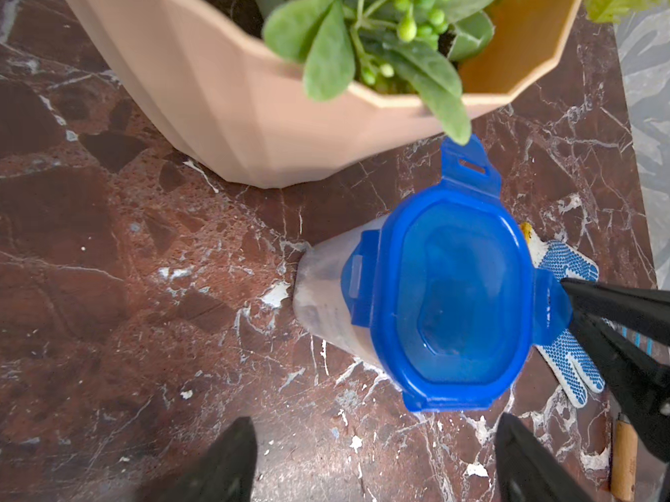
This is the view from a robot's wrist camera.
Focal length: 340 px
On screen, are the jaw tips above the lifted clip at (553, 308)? No.
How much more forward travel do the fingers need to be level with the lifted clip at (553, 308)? 7.0 centimeters.
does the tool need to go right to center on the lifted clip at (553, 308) Yes.
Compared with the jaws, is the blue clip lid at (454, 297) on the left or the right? Right.
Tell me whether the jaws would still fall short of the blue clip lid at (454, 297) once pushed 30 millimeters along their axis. Yes.
